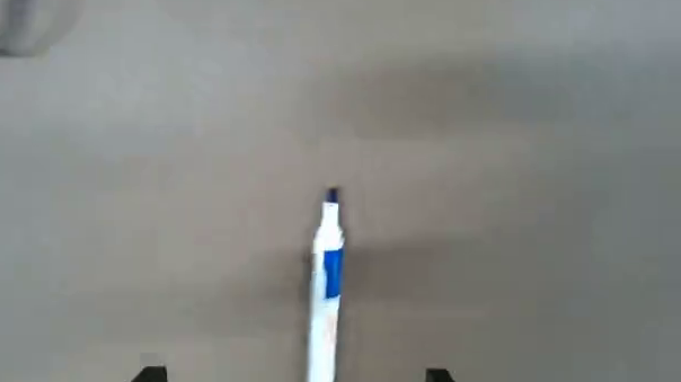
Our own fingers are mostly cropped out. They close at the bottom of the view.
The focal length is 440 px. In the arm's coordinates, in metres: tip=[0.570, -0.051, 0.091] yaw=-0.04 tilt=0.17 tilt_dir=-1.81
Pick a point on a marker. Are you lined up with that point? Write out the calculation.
Marker: pixel (324, 305)
Spot straight below the gripper: (314, 281)
Gap right in the image ≈ 0.005 m
Gap up in the image ≈ -0.015 m
Image right, in the arm's axes = (cos(yaw), sin(yaw)) = (cos(-0.04), sin(-0.04)) = (0.999, -0.040)
Image up, in the arm's axes = (-sin(yaw), cos(yaw)) = (0.040, 0.999)
Move = gap right × image right + gap up × image up = 0.005 × (0.999, -0.040) + (-0.015) × (0.040, 0.999) = (0.004, -0.015) m
New position = tip + move = (0.570, -0.051) + (0.004, -0.015) = (0.574, -0.066) m
Length of the move = √(0.004² + (-0.015)²) = 0.016 m
Lined up (within 0.02 m)? 0.016 < 0.02, so yes
